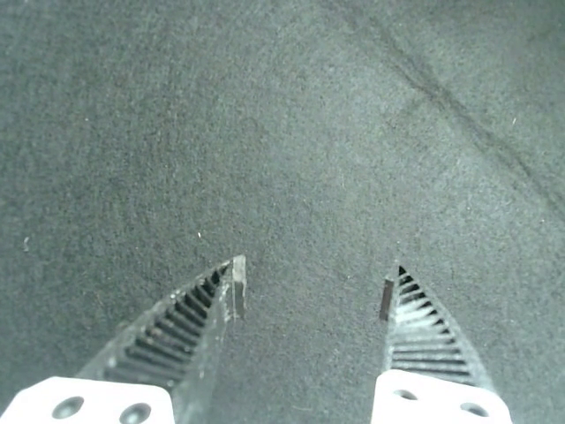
camera-to-spot at pixel (372,45) distance:
24.4 cm.
nearer to lens (the spot at pixel (260,70) / the spot at pixel (82,398)):
The spot at pixel (82,398).
the spot at pixel (385,70) distance from viewpoint:
24.3 cm.
depth to the spot at pixel (490,119):
24.4 cm.
